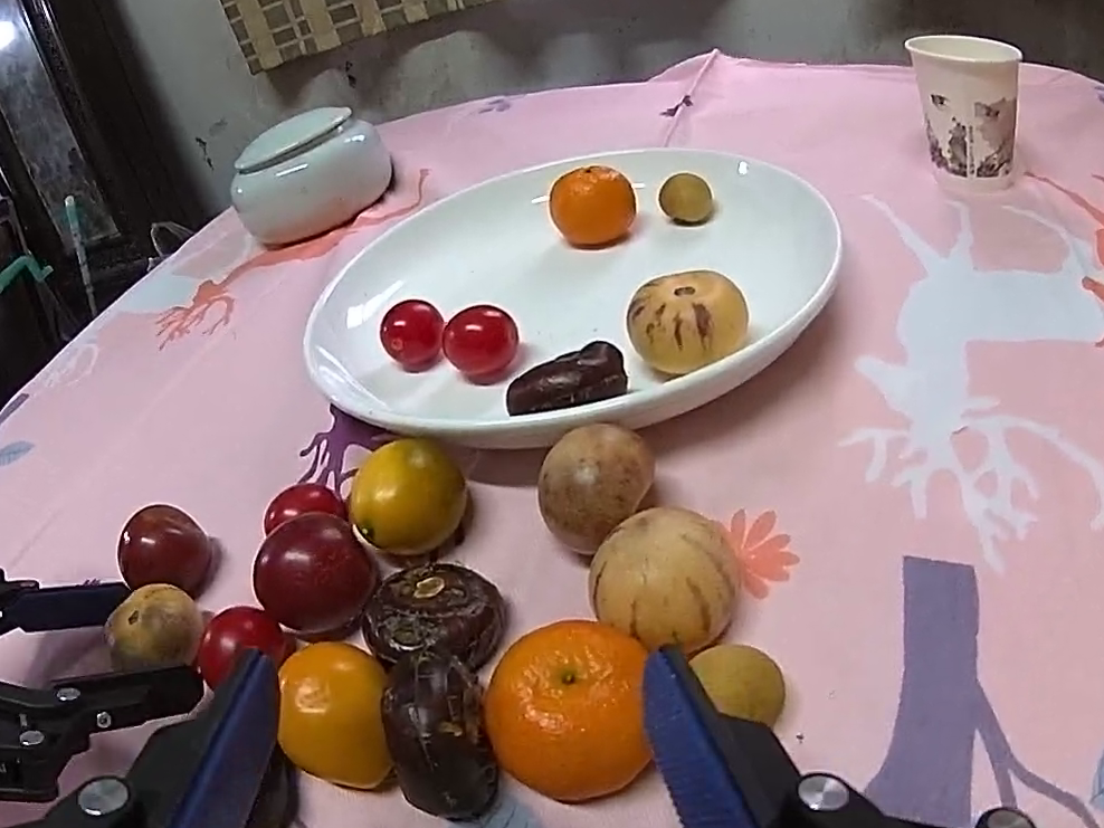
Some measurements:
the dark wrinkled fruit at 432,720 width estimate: 23 millimeters
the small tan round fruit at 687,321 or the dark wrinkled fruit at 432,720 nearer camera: the dark wrinkled fruit
